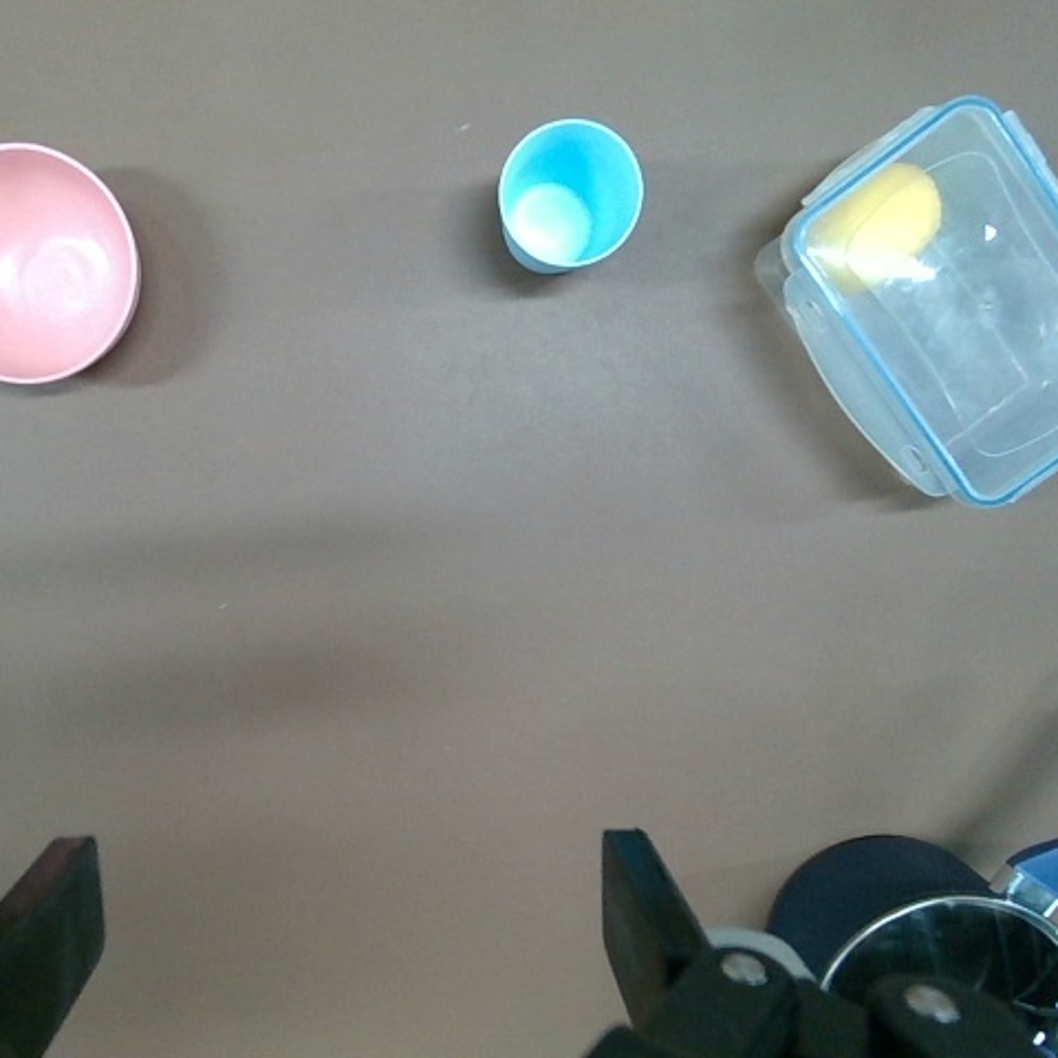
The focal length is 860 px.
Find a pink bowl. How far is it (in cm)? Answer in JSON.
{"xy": [23, 263], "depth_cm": 52.3}
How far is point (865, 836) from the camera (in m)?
0.575
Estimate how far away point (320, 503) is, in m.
0.553
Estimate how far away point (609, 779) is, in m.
0.573
